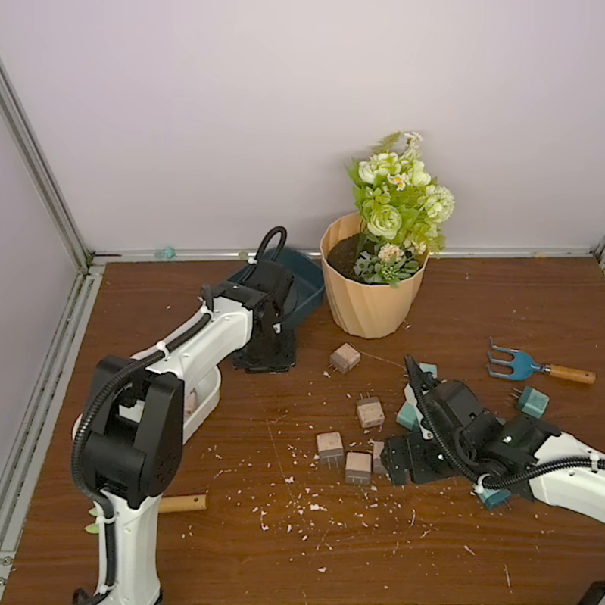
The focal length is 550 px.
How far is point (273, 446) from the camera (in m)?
0.945
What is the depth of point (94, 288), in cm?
121.3
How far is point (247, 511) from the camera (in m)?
0.874
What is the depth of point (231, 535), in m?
0.853
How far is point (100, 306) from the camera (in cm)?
116.4
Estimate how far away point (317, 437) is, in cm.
93.1
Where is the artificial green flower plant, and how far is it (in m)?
(404, 210), 0.919 m
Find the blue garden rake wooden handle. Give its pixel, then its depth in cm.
(524, 366), 104.7 cm
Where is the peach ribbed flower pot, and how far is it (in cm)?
(366, 309), 99.1 cm
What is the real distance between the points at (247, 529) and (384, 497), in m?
0.222
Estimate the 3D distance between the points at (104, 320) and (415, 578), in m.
0.767
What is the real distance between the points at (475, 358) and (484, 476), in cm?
49.2
